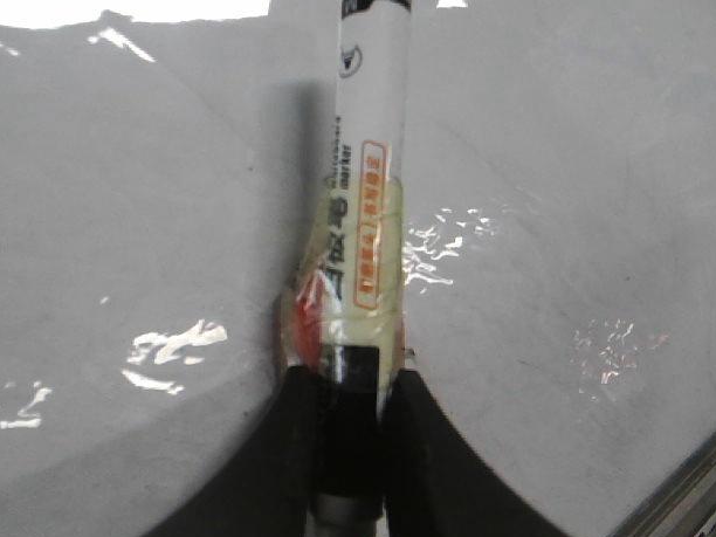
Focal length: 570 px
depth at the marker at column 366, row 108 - 10.7 cm
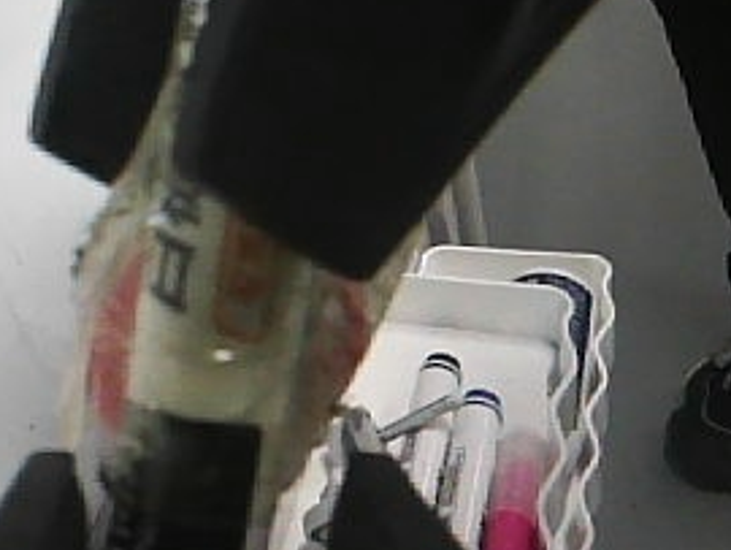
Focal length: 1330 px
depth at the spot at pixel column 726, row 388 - 143.4 cm
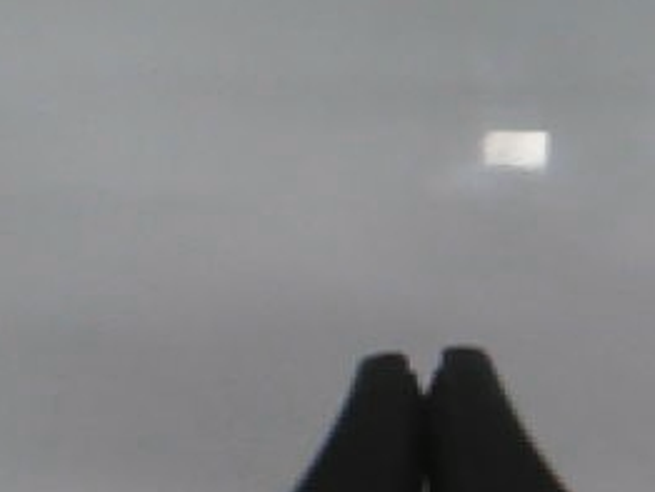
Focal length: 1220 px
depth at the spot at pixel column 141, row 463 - 23.4 cm
